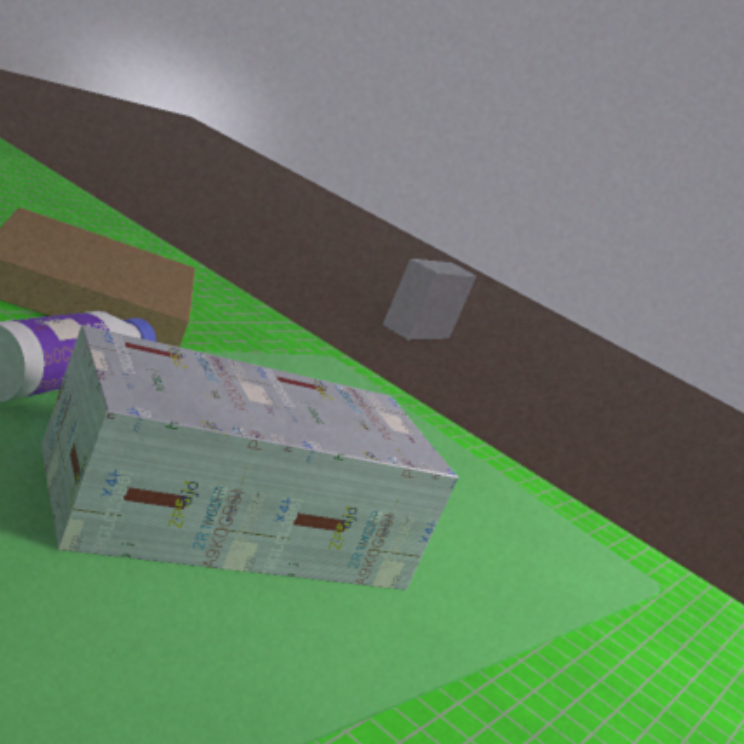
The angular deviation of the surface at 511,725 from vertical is 90 degrees.
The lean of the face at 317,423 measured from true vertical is 90 degrees.
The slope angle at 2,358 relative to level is 90 degrees.
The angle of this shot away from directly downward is 73 degrees.
